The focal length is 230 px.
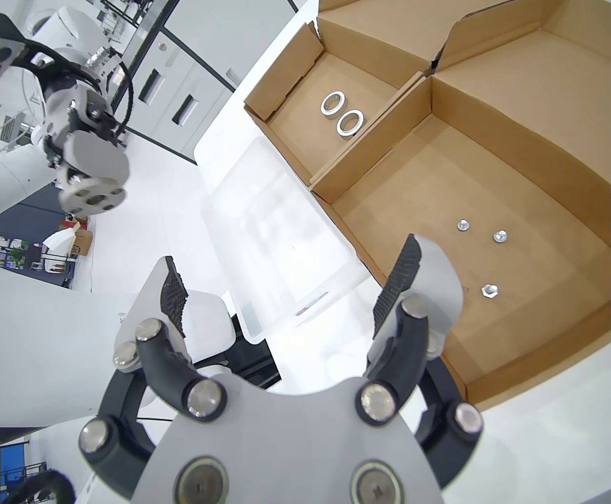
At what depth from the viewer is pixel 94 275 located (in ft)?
11.046

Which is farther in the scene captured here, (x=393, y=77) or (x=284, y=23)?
(x=284, y=23)

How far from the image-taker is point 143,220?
2725 mm

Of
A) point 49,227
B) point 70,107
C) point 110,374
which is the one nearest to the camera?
point 70,107

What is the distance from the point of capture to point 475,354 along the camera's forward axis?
0.242 meters

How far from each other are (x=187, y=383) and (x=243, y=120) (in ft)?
2.207

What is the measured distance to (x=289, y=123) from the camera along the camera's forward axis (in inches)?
19.95

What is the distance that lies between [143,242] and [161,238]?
0.410 meters

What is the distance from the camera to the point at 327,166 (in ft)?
1.113

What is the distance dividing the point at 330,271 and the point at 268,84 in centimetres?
42.5

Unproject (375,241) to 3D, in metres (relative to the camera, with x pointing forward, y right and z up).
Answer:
(0.338, 0.119, 0.002)

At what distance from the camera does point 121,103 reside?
798 mm

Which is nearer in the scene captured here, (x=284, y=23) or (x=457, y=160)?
(x=457, y=160)

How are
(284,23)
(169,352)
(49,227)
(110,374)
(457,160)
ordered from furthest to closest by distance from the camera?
(49,227), (284,23), (110,374), (457,160), (169,352)

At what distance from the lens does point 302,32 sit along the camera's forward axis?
1.493 feet

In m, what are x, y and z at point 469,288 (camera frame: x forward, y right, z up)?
(0.259, 0.207, -0.053)

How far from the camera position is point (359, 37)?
14.69 inches

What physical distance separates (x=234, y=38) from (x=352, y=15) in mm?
596

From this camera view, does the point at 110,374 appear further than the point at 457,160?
Yes

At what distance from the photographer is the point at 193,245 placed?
77.68 inches

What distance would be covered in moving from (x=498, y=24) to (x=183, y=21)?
0.873 metres

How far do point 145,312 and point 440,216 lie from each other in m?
0.330

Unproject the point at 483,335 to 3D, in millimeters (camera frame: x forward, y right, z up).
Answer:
(242, 212, -103)
